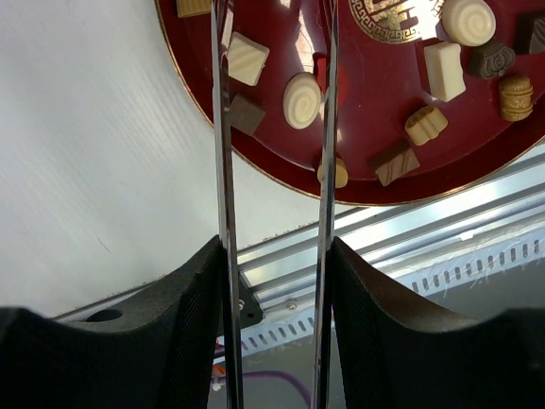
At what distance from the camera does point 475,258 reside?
1.156 feet

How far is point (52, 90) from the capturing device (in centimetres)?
25.6

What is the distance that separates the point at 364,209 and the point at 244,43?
16.7 centimetres

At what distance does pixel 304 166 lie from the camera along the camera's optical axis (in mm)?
291

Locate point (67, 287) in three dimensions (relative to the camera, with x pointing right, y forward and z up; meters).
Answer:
(-0.190, 0.347, -0.077)

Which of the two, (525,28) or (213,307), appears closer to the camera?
(213,307)

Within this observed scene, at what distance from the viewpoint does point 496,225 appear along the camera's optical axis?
1.094 ft

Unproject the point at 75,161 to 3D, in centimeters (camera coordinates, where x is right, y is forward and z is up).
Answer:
(-15.0, 28.4, 3.2)

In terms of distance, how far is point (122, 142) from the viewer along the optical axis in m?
0.278

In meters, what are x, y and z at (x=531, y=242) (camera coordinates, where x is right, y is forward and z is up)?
(0.249, 0.345, -0.036)

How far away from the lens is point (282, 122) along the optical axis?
27.2cm

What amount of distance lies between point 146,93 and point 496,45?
0.238 meters

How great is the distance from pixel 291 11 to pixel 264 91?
2.11 inches

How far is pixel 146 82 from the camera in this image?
0.257 m

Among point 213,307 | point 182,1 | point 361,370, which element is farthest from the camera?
point 182,1

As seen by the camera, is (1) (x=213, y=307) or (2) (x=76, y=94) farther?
(2) (x=76, y=94)

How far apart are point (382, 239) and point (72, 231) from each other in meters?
0.270

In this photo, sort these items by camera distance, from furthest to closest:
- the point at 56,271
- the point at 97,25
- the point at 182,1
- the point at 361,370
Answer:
the point at 56,271
the point at 97,25
the point at 182,1
the point at 361,370

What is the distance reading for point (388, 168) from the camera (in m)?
0.279

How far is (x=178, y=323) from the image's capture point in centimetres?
8.1

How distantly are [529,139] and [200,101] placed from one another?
0.240 m

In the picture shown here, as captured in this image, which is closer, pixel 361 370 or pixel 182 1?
pixel 361 370

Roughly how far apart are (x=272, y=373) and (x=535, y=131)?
34.9 cm
